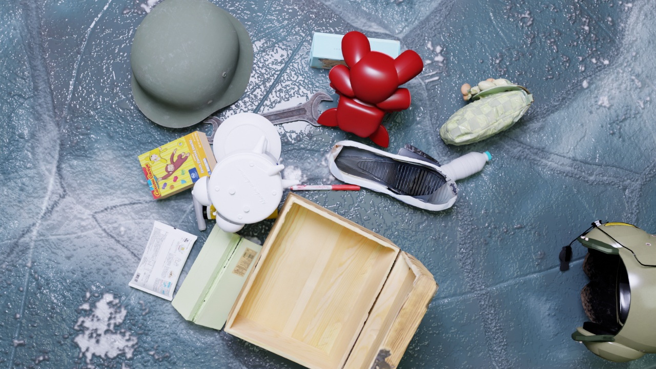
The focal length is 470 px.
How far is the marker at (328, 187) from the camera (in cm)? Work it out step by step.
Edge pixels: (289, 187), (360, 187)
Real size across the view: about 14.5 cm
Size in the image = 360 - 289 = 71 px
Distance = focal length * real size / size in the image = 470 * 14.5 / 71 = 96.0 cm
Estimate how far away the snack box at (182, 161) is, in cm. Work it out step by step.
Edge pixels: (146, 179), (212, 151)
Real size across the view: about 13.7 cm
Size in the image = sqrt((212 - 146)^2 + (179 - 151)^2) = 72 px
Distance = focal length * real size / size in the image = 470 * 13.7 / 72 = 89.4 cm
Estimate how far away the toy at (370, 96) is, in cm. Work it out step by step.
Edge pixels: (412, 50), (378, 145)
Real size across the view: about 19.1 cm
Size in the image = sqrt((412 - 378)^2 + (145 - 50)^2) = 101 px
Distance = focal length * real size / size in the image = 470 * 19.1 / 101 = 88.9 cm
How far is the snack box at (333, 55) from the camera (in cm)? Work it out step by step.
Edge pixels: (311, 45), (400, 54)
Real size across the view: about 17.9 cm
Size in the image = sqrt((400 - 311)^2 + (54 - 45)^2) = 89 px
Distance = focal length * real size / size in the image = 470 * 17.9 / 89 = 94.5 cm
